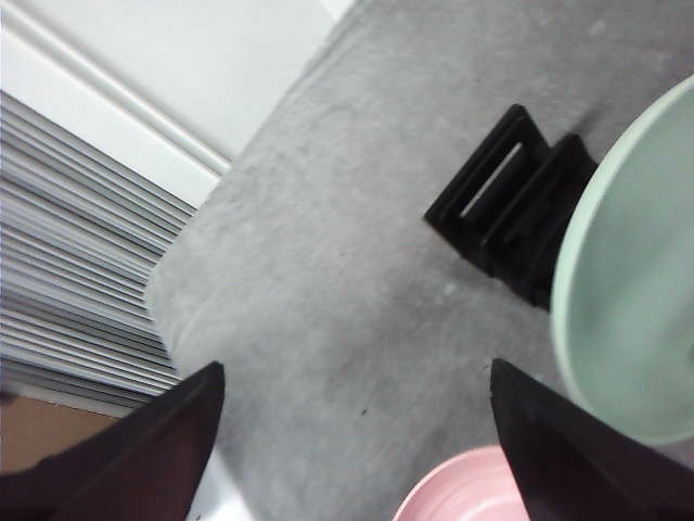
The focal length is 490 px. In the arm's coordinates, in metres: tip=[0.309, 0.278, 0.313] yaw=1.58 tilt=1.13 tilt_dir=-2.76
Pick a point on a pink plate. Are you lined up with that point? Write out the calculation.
Pink plate: pixel (471, 487)
Spot straight below the gripper: (628, 518)
Error right in the picture ≈ -0.092 m
Error up in the picture ≈ 0.025 m
Picture right, in the arm's axes = (cos(yaw), sin(yaw)) = (cos(1.58), sin(1.58)) = (-0.009, 1.000)
Picture up, in the arm's axes = (-sin(yaw), cos(yaw)) = (-1.000, -0.009)
Move = error right × picture right + error up × picture up = -0.092 × (-0.009, 1.000) + 0.025 × (-1.000, -0.009) = (-0.024, -0.092) m
New position = tip + move = (0.309, 0.278) + (-0.024, -0.092) = (0.285, 0.186) m
Length of the move = √((-0.024)² + (-0.092)²) = 0.095 m
Lined up (within 0.02 m)? 0.095 ≥ 0.02, so no
